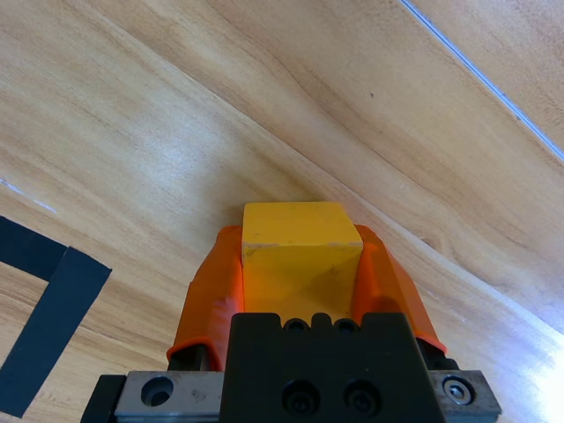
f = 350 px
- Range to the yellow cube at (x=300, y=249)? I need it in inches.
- Maybe 4.7 in.
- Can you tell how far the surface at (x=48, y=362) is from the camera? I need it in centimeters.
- Close to 16.5 cm.
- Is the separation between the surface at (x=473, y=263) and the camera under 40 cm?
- Yes
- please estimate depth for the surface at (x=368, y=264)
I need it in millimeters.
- It's about 115 mm away.
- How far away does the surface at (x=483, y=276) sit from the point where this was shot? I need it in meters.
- Looks like 0.175 m.
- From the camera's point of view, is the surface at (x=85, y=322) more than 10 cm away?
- Yes
